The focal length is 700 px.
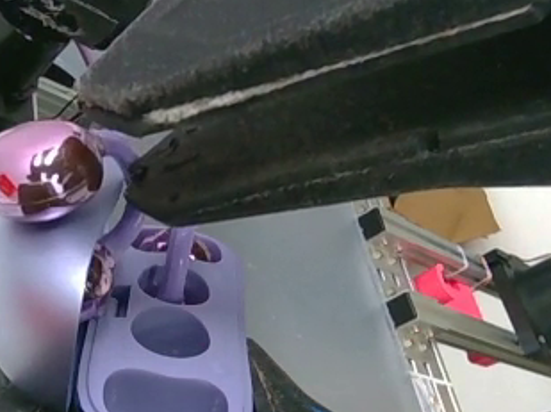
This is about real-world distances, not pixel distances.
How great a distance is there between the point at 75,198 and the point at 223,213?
0.021m

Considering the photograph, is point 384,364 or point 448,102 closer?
point 448,102

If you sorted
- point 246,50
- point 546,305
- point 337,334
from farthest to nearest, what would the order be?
point 546,305 > point 337,334 > point 246,50

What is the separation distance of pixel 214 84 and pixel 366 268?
0.686 m

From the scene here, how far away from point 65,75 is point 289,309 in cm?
26.8

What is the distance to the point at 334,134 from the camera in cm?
9.5

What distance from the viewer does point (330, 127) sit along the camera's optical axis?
9.5 centimetres

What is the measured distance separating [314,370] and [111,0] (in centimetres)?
34.1

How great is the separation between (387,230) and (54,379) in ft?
2.372

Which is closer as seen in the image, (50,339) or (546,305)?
(50,339)

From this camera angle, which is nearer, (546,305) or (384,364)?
(384,364)

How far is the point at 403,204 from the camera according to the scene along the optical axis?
6.804 feet

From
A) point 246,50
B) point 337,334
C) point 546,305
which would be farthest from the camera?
point 546,305

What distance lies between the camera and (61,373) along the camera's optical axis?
0.090 m

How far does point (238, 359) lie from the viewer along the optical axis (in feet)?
0.367

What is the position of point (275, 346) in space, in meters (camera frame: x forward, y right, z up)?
(0.559, -0.001, -0.113)

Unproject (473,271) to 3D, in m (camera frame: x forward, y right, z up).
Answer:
(0.928, 0.247, -0.085)

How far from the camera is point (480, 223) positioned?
7.264 feet

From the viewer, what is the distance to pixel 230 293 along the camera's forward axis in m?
0.128

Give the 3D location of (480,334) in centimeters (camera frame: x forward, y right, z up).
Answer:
(83.7, 23.2, -14.9)

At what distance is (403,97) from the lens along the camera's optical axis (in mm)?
94

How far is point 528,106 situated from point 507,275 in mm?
911

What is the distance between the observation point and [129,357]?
0.339 feet
